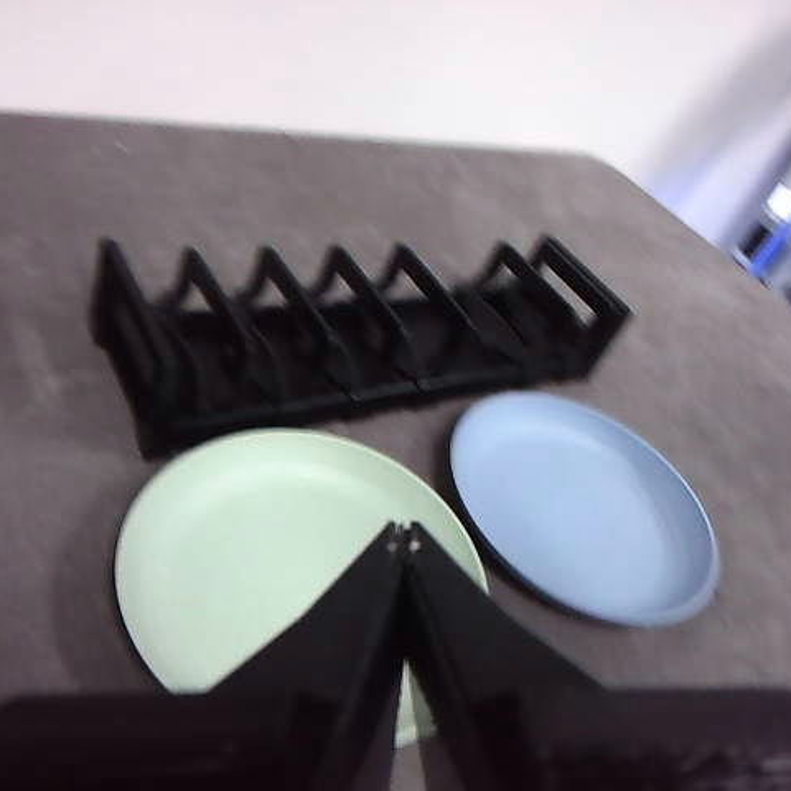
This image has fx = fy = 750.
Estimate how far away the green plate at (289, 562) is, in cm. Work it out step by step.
Physical size ≈ 19.3 cm
Edge pixels: (117, 598), (429, 486)
Size in pixels = √((429 − 117)² + (598 − 486)²) = 331 px
Depth = focal length × physical size ÷ size in pixels = 750 × 19.3 ÷ 331 = 43.7 cm
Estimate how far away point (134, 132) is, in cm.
72.0
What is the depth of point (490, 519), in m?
0.50
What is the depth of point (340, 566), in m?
0.43
